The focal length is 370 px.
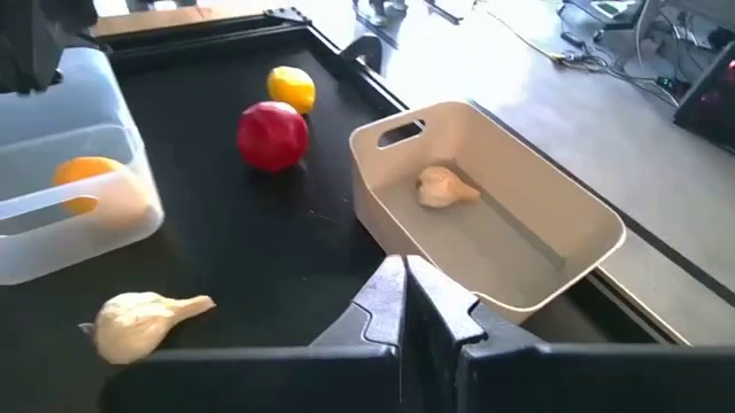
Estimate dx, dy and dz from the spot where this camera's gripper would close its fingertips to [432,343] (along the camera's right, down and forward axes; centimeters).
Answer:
(0.1, 0.9, -3.5)

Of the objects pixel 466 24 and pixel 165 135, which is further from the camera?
pixel 466 24

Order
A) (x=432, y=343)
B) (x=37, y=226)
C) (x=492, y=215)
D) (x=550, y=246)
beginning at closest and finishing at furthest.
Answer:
1. (x=432, y=343)
2. (x=37, y=226)
3. (x=550, y=246)
4. (x=492, y=215)

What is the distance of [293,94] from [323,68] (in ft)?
0.46

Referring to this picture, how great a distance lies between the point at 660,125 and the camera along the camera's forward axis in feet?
7.10

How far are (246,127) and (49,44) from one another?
179 mm

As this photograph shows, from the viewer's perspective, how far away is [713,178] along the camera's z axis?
1.88 meters

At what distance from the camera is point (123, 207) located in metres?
0.28

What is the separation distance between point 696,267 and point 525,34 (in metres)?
2.11

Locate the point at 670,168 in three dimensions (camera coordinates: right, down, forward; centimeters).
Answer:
(152.3, -20.3, 190.4)

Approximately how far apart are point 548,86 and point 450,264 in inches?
94.89

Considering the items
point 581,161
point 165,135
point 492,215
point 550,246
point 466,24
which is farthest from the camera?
point 466,24

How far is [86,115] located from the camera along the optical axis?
0.39m

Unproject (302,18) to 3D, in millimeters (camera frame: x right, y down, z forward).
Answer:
(-117, -305, 600)

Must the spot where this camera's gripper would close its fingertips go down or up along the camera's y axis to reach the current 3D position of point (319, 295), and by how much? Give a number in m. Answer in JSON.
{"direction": "down", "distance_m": 0.052}

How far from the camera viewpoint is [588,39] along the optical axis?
287.7 cm

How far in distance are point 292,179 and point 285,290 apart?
5.05 inches

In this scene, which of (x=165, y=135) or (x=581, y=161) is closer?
(x=165, y=135)

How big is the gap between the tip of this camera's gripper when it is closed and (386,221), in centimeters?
18.7

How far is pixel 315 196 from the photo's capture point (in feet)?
1.22

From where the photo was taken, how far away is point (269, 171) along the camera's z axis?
374 mm

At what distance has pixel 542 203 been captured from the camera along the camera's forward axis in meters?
0.33

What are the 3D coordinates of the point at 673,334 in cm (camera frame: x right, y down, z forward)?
(23.4, 10.0, 28.9)

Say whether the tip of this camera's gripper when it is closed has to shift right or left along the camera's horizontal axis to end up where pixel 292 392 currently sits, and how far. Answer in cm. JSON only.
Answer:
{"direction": "left", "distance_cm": 1.8}

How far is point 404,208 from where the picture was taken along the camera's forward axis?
0.37 meters

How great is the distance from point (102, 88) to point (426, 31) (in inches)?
107.71

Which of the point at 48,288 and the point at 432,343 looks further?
the point at 48,288
